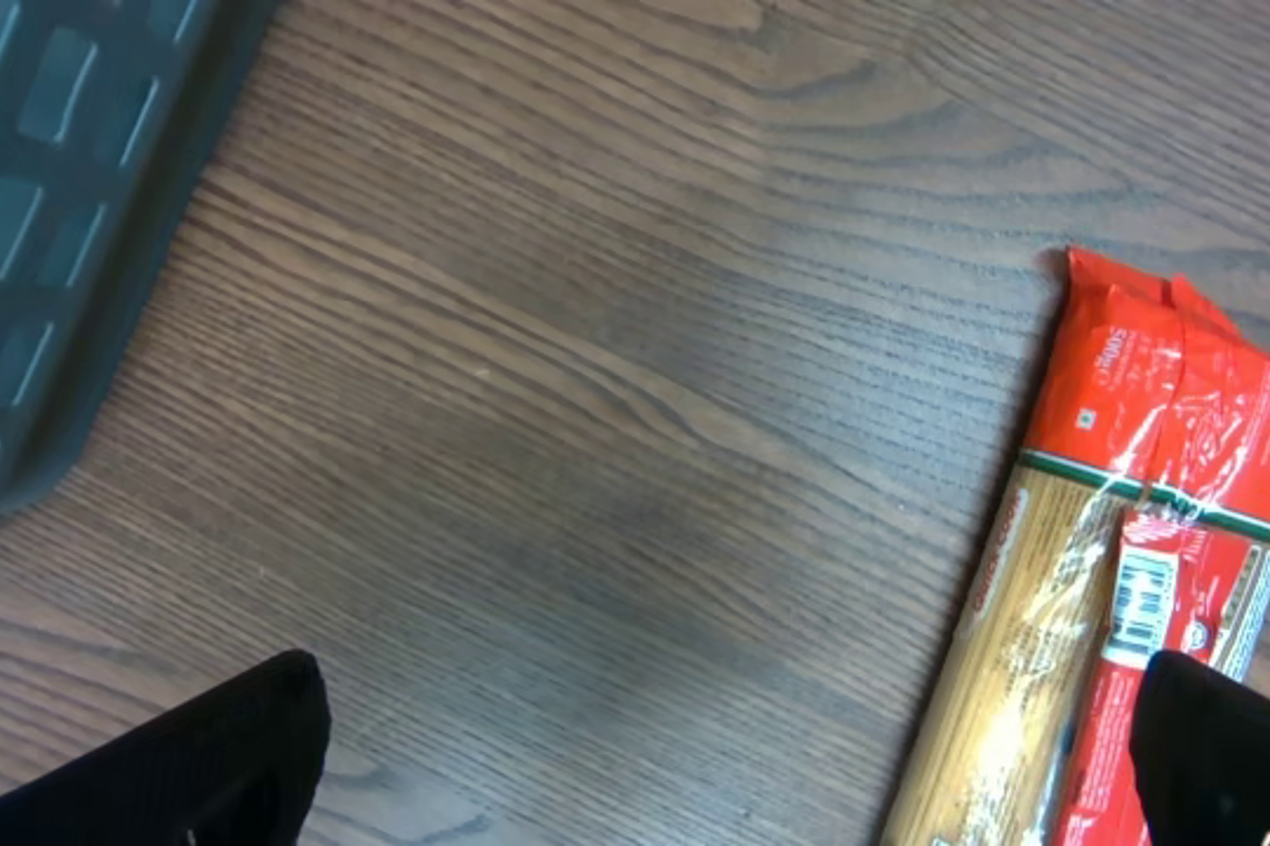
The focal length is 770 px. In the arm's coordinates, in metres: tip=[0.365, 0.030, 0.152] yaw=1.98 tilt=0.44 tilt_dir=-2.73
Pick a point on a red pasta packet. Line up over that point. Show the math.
Red pasta packet: pixel (1235, 438)
Going straight down, the gripper lands at: (717, 517)
Offset right in the picture ≈ 0.146 m
Offset up in the picture ≈ 0.029 m
Picture right, in the arm's axes = (cos(yaw), sin(yaw)) = (cos(1.98), sin(1.98)) = (-0.398, 0.917)
Picture up, in the arm's axes = (-sin(yaw), cos(yaw)) = (-0.917, -0.398)
Move = offset right × picture right + offset up × picture up = 0.146 × (-0.398, 0.917) + 0.029 × (-0.917, -0.398) = (-0.085, 0.122) m
New position = tip + move = (0.365, 0.030) + (-0.085, 0.122) = (0.280, 0.152) m
Distance to move = √((-0.085)² + 0.122²) = 0.149 m
Lined up before the move (within 0.02 m)? 0.149 ≥ 0.02, so no
